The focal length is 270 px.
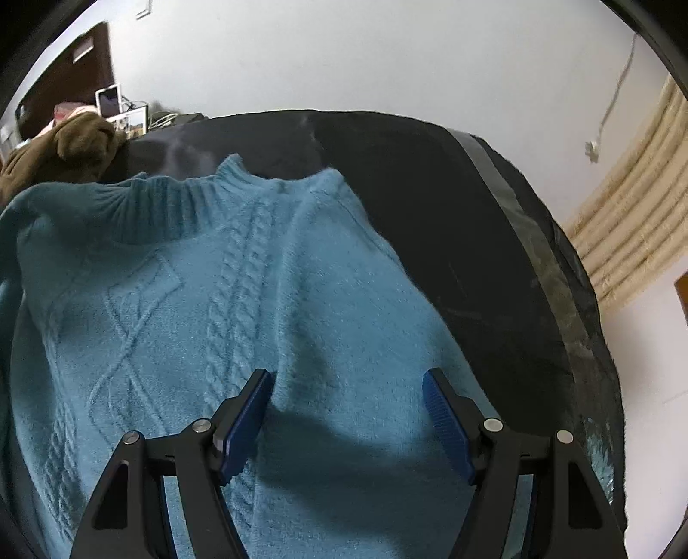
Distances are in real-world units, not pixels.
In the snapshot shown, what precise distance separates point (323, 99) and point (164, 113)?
608 millimetres

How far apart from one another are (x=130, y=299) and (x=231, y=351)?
0.260ft

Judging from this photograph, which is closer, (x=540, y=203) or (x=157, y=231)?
(x=157, y=231)

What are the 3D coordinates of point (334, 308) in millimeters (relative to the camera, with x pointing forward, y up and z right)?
(124, -4, -7)

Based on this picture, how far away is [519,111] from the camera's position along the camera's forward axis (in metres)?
0.49

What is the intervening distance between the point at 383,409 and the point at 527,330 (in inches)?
5.35

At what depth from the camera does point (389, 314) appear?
12.7 centimetres

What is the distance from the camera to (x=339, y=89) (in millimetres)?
574

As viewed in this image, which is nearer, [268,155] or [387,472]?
[387,472]

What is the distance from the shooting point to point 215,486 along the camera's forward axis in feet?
0.16

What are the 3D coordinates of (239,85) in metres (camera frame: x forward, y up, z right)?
(0.569, 0.662, -0.337)

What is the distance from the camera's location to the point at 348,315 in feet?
0.41

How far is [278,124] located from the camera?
26.5cm

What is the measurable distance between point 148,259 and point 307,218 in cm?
11.6

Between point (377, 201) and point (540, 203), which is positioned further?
point (540, 203)

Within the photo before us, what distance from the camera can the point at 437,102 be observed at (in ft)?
1.81

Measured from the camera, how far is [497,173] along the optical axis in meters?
0.28

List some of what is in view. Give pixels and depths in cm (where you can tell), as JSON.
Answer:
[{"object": "plush brown garment", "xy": [73, 146]}, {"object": "black bench", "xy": [495, 241], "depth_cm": 21.0}]
